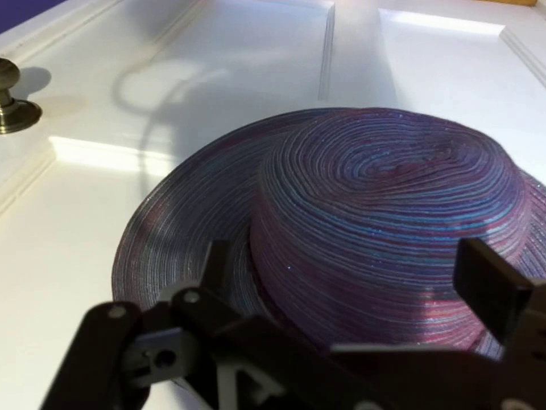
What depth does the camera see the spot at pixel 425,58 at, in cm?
The spot at pixel 425,58 sits about 70.8 cm away.
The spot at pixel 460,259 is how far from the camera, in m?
The camera is 0.158 m from the spot at pixel 460,259.
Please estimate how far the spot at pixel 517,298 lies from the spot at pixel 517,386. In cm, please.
6.0 cm or so.
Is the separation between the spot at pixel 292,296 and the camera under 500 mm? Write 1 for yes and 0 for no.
1
